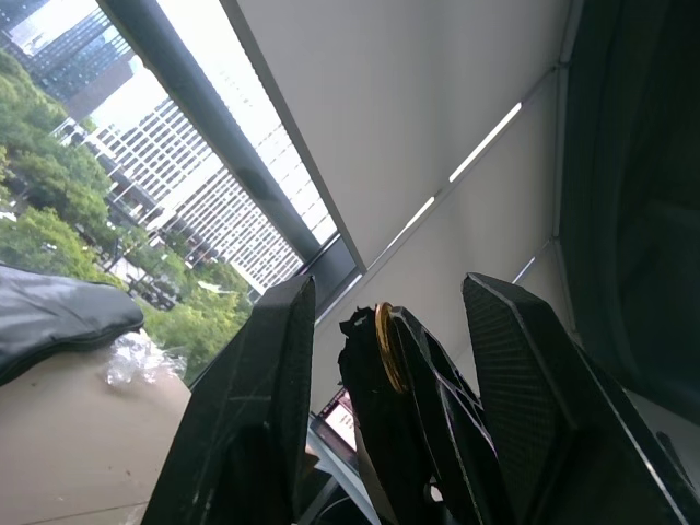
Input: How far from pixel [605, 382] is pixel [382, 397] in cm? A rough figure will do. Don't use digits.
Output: five centimetres
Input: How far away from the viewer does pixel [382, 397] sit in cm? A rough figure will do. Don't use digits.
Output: ten centimetres
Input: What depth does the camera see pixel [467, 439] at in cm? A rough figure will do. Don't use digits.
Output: nine centimetres
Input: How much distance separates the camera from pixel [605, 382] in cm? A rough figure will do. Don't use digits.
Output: six centimetres
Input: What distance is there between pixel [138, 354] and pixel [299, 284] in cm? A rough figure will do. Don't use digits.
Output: sixty centimetres
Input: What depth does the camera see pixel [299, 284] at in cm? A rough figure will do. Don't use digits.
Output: nine centimetres
